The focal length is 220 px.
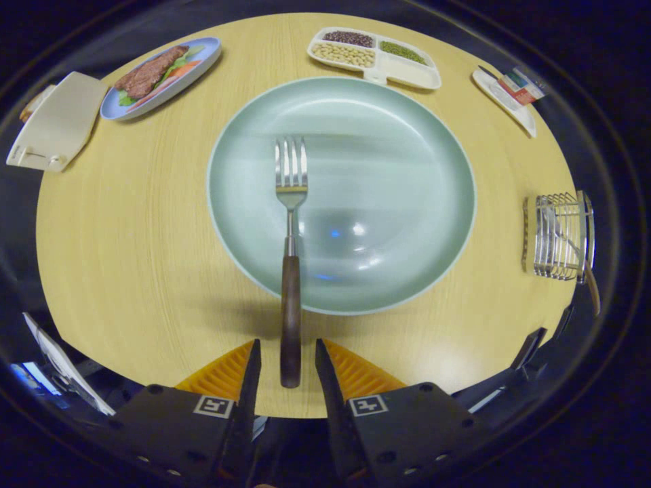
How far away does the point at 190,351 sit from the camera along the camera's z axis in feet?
0.535

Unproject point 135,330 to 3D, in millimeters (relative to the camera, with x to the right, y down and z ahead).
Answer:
(-213, 116, 158)

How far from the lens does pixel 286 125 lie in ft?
0.514

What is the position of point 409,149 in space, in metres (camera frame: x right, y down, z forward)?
(0.077, -0.094, 0.165)

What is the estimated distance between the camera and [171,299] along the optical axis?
163mm

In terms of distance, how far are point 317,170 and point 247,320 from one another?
154 millimetres

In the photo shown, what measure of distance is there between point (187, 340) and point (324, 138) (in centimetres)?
25.1

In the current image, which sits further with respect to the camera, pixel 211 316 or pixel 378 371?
pixel 211 316

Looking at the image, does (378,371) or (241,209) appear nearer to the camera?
(378,371)

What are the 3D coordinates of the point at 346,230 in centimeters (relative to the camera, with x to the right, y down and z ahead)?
(1.6, -1.2, 16.8)

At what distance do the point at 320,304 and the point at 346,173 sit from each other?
11.6 cm

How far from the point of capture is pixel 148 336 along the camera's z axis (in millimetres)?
160

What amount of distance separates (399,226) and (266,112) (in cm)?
15.4

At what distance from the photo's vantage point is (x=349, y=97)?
0.153 m

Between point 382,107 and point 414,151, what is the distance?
0.055m

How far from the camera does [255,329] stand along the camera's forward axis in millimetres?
168

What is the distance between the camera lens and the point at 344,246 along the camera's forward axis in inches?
6.59

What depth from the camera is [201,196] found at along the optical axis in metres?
0.164

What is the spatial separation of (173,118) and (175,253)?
0.581 ft

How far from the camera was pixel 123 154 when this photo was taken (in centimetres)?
15.3
